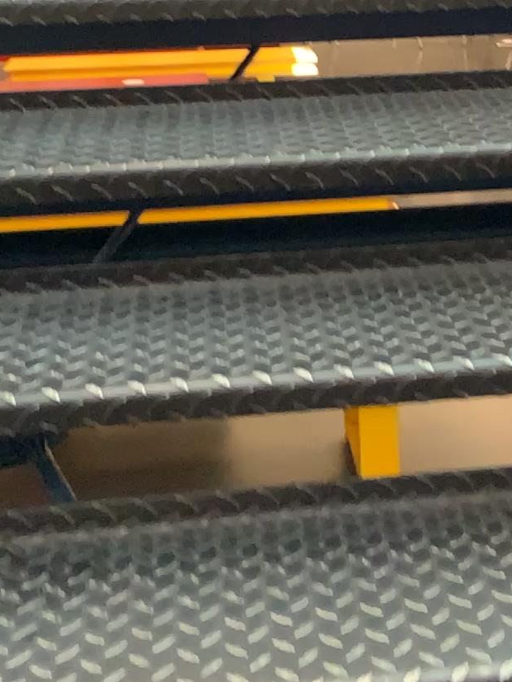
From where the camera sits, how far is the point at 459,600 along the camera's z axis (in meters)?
1.31

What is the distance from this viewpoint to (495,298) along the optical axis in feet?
5.16

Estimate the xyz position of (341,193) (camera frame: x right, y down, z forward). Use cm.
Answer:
(12, -20, 178)

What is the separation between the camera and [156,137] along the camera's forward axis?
5.63 feet

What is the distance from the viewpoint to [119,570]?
1406 mm

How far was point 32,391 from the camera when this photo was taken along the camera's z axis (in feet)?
4.82

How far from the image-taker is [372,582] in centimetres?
135

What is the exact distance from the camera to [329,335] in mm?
1519

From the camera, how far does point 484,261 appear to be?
5.55 feet

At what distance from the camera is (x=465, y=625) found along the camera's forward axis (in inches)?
50.0
